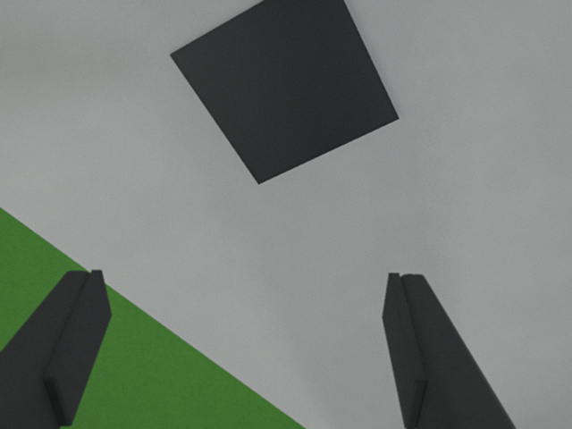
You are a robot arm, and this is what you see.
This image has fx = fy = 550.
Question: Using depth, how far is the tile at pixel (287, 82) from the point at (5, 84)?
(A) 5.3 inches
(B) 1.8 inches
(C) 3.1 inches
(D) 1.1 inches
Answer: A

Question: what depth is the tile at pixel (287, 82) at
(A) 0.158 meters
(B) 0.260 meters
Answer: B

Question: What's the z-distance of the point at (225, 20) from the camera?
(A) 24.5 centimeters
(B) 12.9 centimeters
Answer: A

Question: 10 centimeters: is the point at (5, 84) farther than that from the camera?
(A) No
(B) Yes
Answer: B

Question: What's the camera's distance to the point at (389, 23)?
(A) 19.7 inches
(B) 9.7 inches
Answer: B

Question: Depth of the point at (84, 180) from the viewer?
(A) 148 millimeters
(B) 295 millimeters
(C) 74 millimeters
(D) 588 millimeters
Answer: B

